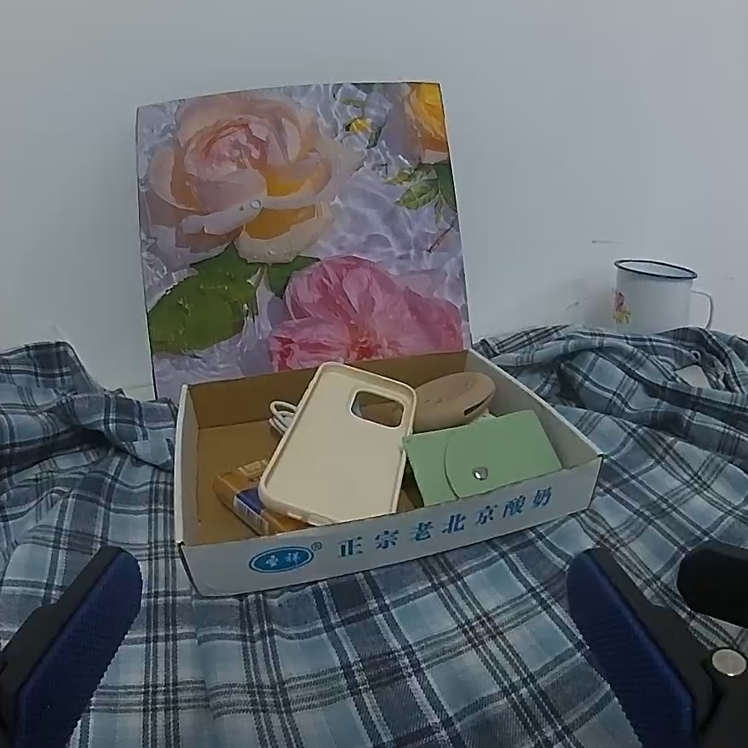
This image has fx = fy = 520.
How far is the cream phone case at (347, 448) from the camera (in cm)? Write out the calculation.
Physical span: about 7.6 cm
Opposite edges: (281, 436), (407, 460)
Apparent span = sqrt((407 - 281)^2 + (460 - 436)^2) = 128 px
Distance = focal length * physical span / apparent span = 520 * 7.6 / 128 = 30.9 cm
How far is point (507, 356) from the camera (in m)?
0.449
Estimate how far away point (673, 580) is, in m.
0.226
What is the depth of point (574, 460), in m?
0.301
